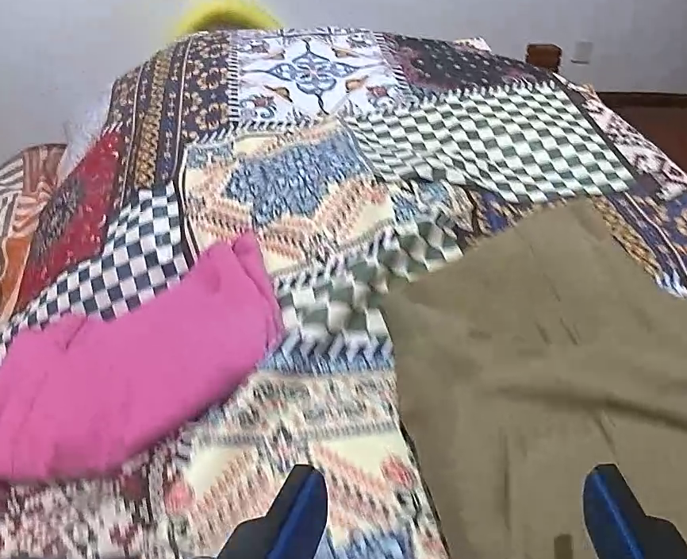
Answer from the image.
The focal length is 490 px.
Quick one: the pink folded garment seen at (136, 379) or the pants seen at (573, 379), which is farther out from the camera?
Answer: the pink folded garment
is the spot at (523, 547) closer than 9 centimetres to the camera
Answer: no
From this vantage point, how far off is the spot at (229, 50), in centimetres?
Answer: 59.3 centimetres
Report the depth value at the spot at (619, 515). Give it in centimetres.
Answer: 7.6 centimetres
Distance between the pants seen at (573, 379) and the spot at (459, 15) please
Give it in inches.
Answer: 59.1 inches
